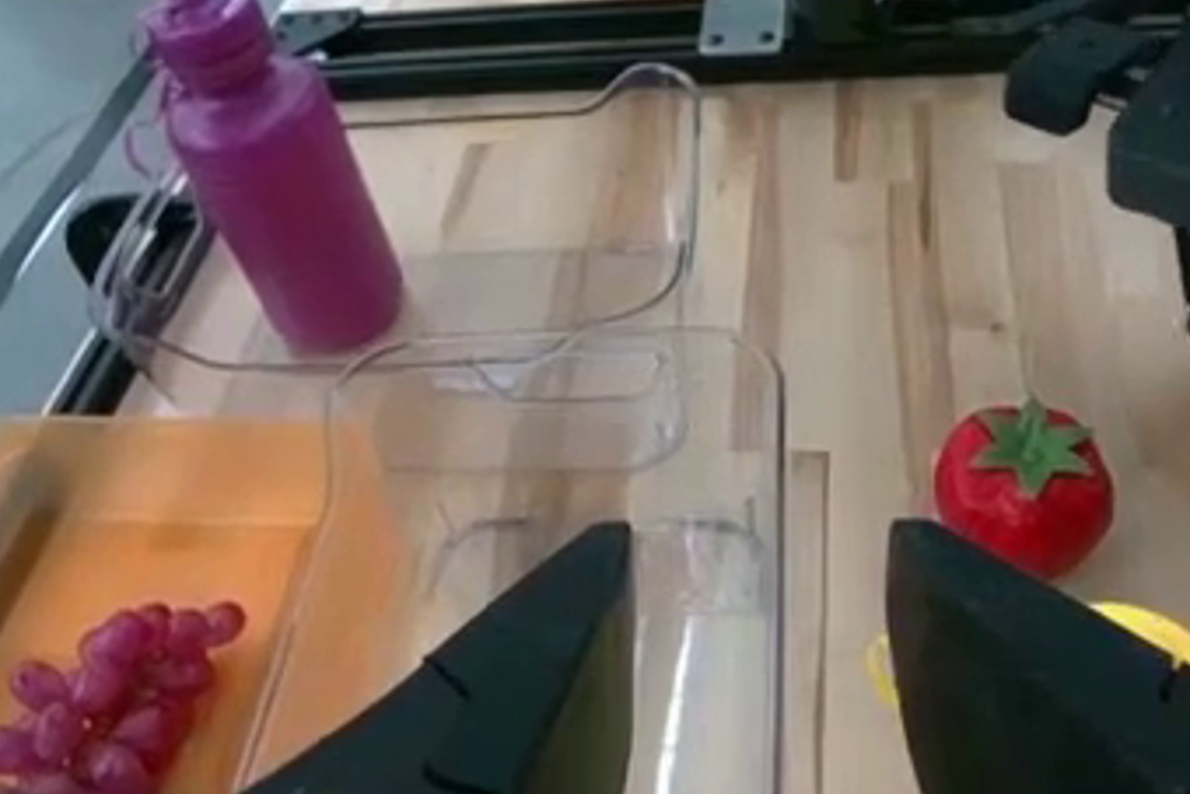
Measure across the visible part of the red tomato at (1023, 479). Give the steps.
Physical size ≈ 6.7 cm
Opposite edges: (949, 435), (1108, 530)
Size in the image = sqrt((1108 - 949)^2 + (530 - 435)^2) = 185 px
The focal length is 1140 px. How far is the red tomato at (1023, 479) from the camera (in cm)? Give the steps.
Distance from the camera = focal length * physical size / size in the image = 1140 * 6.7 / 185 = 41.3 cm
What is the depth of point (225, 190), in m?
0.504
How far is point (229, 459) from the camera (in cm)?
48.5
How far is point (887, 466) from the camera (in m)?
0.494
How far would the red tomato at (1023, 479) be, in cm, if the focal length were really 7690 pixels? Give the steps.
Distance from the camera = focal length * physical size / size in the image = 7690 * 6.7 / 185 = 278.5 cm
